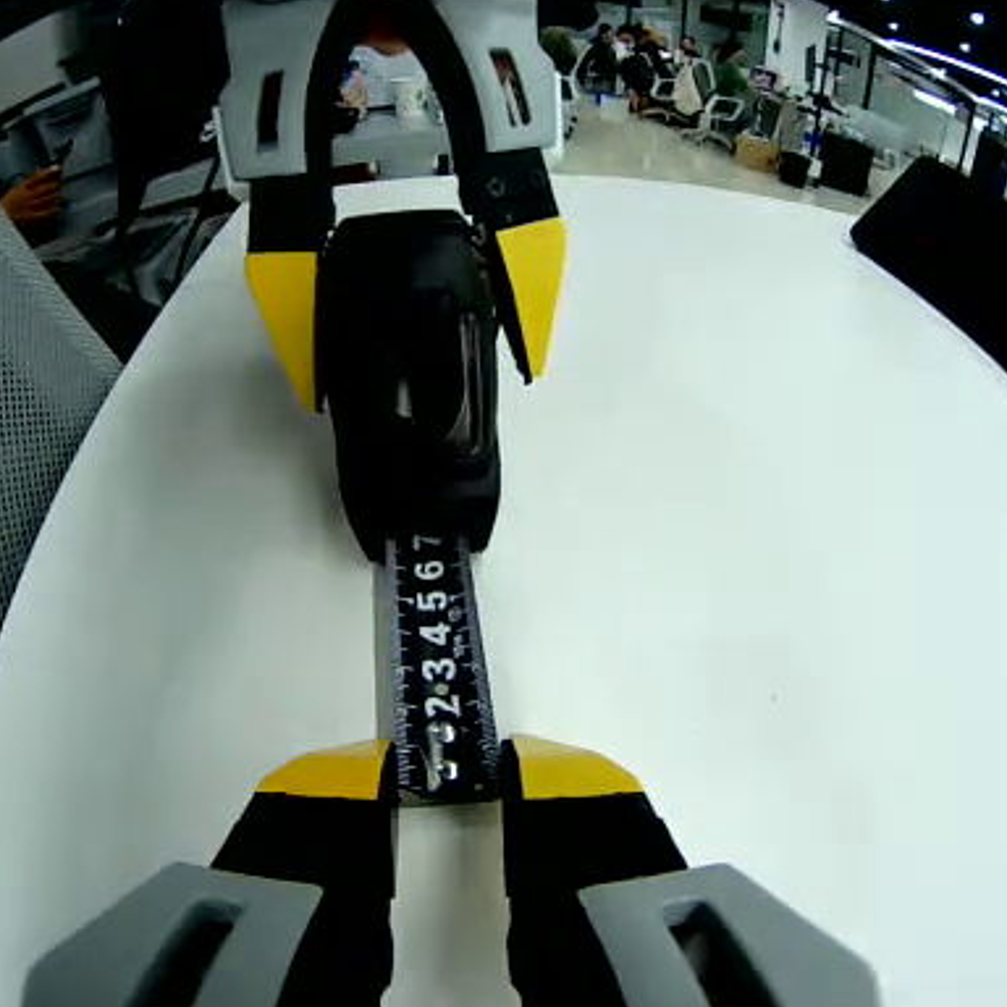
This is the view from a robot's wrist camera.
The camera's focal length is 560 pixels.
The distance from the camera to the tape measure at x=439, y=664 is 13.1 centimetres.
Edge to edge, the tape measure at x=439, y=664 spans 2.3 centimetres.
